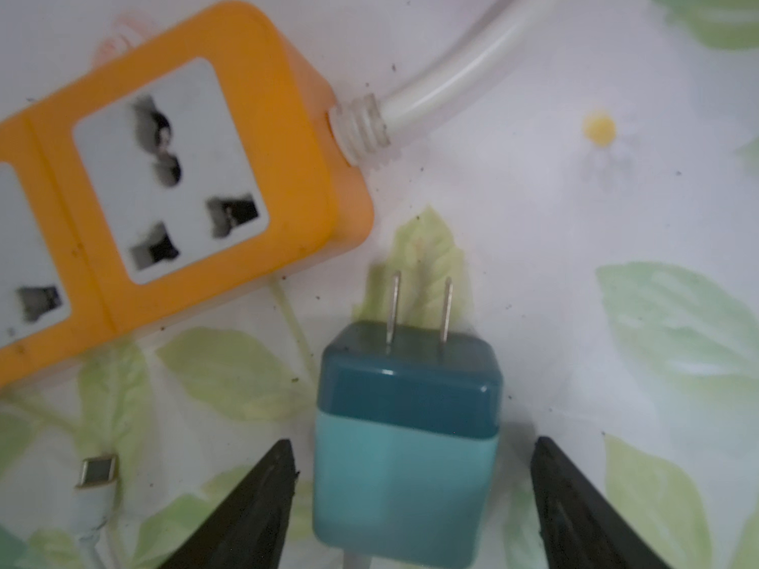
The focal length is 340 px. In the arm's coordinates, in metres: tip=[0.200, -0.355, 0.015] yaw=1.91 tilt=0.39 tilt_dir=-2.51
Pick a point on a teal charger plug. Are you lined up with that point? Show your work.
Teal charger plug: at (406, 447)
Spot straight below the gripper: (417, 460)
Gap right in the image: about -0.001 m
Gap up in the image: about 0.013 m
Image right, in the arm's axes = (cos(yaw), sin(yaw)) = (cos(1.91), sin(1.91)) = (-0.333, 0.943)
Image up, in the arm's axes = (-sin(yaw), cos(yaw)) = (-0.943, -0.333)
Move = gap right * image right + gap up * image up = -0.001 * (-0.333, 0.943) + 0.013 * (-0.943, -0.333) = (-0.012, -0.005) m
New position = tip + move = (0.200, -0.355) + (-0.012, -0.005) = (0.188, -0.360) m
Length of the move = sqrt((-0.012)^2 + (-0.005)^2) = 0.013 m
Lined up (within 0.02 m)? 0.013 < 0.02, so yes
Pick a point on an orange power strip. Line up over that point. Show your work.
Orange power strip: at (151, 194)
Spot straight below the gripper: (417, 460)
Gap right in the image: about -0.052 m
Gap up in the image: about 0.066 m
Image right, in the arm's axes = (cos(yaw), sin(yaw)) = (cos(1.91), sin(1.91)) = (-0.333, 0.943)
Image up, in the arm's axes = (-sin(yaw), cos(yaw)) = (-0.943, -0.333)
Move = gap right * image right + gap up * image up = -0.052 * (-0.333, 0.943) + 0.066 * (-0.943, -0.333) = (-0.045, -0.071) m
New position = tip + move = (0.200, -0.355) + (-0.045, -0.071) = (0.155, -0.426) m
Length of the move = sqrt((-0.045)^2 + (-0.071)^2) = 0.084 m
Lined up before moving (within 0.02 m)? 0.084 >= 0.02, so no
